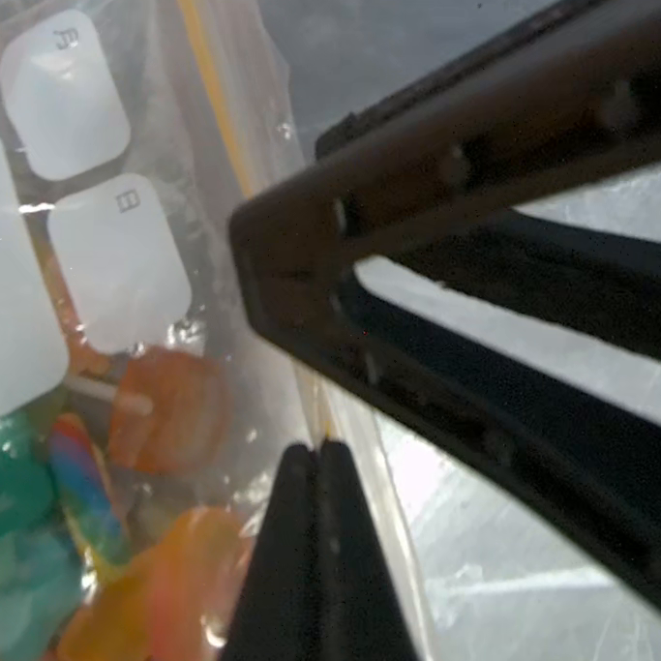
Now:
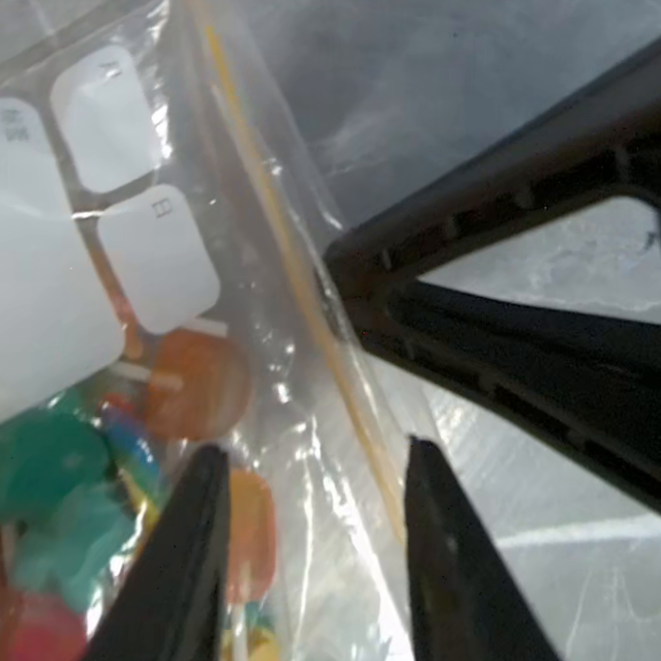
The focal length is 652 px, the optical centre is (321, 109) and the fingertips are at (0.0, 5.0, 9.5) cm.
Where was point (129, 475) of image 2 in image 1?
[73, 519]
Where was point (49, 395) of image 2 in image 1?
out of view
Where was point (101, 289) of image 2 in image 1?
[46, 299]
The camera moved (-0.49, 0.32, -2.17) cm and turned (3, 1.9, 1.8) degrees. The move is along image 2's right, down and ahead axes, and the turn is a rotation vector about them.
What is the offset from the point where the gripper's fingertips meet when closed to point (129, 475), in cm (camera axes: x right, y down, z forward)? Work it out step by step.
Match in image 1: (73, 519)
Lens distortion: small
Corrected for the turn = (73, 519) rotated by (-3, -1.9, -1.8) degrees = (53, 583)
Disparity in y = 583 - 475 = 108 px
Pixels from centre = 583 - 109 = 474 px
Depth = (focal length * move down - pixels from centre * move ahead) / disparity = (652 * 0.32 - 474 * (-2.17)) / 108 = (208.64 - (-1028.58)) / 108 = 1237.22 / 108 = 11.5 cm
Right of the camera ≈ -3.4 cm
Down from the camera ≈ 6.1 cm
From the fingertips = (right, down, depth) - fingertips = (-3.4, 6.1, 11.5) - (0.0, 5.0, 9.5) = (-3.4, 1.1, 2.0) cm
Is that point where the fingertips would close? maybe
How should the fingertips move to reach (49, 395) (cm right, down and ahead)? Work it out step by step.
Match in image 1: out of view, so can't triangulate
Estimated depth ≈ 11.9 cm
Right of the camera ≈ -4.9 cm
Down from the camera ≈ 4.9 cm
From the fingertips = (right, down, depth) - fingertips = (-4.9, 4.9, 11.9) - (0.0, 5.0, 9.5) = (-4.9, -0.1, 2.4) cm
Is that point where the fingertips would close? no
